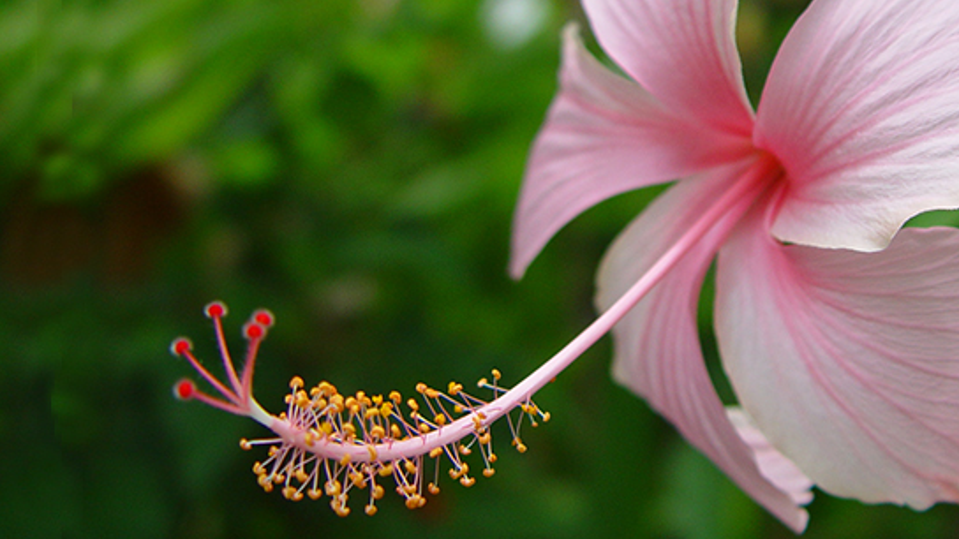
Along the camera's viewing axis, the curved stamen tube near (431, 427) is 14.4 cm out.
